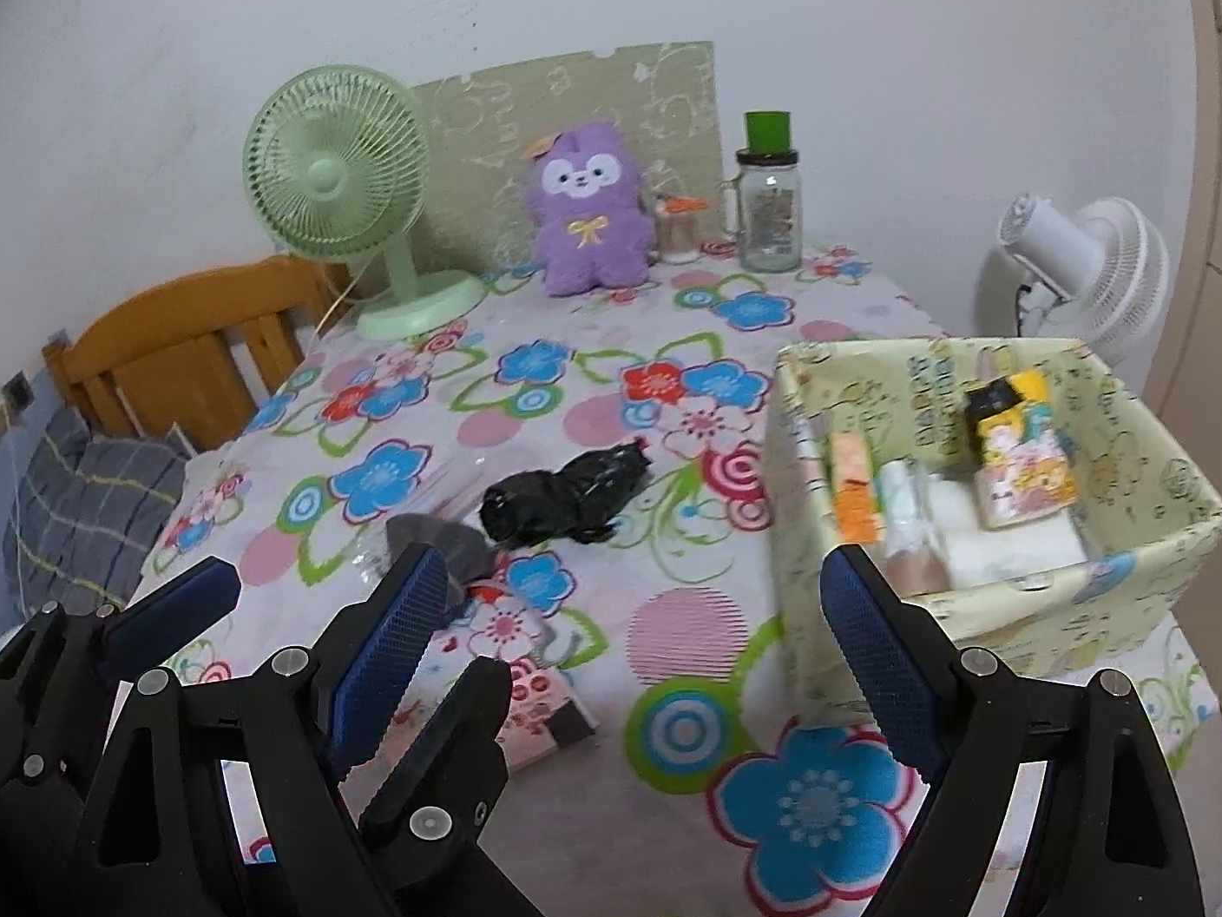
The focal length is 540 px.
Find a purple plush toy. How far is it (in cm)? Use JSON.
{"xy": [595, 236], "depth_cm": 57.7}
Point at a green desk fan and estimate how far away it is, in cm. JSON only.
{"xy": [335, 158], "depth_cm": 41.9}
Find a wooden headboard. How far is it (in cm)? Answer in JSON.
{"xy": [181, 370], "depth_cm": 73.8}
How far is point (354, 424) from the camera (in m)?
0.44
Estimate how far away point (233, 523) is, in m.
0.34
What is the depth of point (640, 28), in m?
0.56
